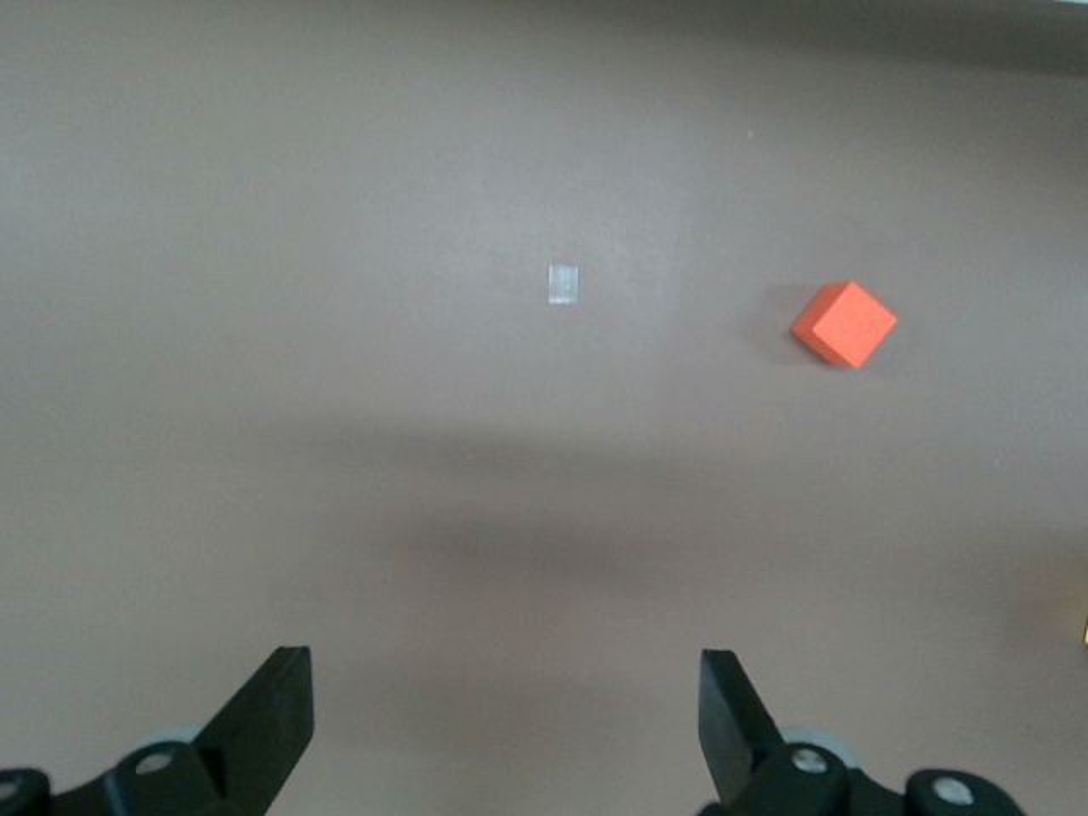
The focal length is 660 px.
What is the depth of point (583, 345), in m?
0.560
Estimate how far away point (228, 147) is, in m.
0.535
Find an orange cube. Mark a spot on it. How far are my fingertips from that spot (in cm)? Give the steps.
Where the fingertips would meet: pixel (507, 664), depth ≈ 16.4 cm
Orange cube: pixel (844, 323), depth ≈ 51.2 cm
Ahead = object depth − fingertip depth = 51.2 − 16.4 = 34.8 cm
Right of the fingertips ≈ 24.0 cm
Down from the fingertips ≈ -13.4 cm
Total distance = √(ahead² + right² + down²) = √(34.8² + 24.0² + (-13.4)²) = 44.3 cm
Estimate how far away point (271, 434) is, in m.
0.568
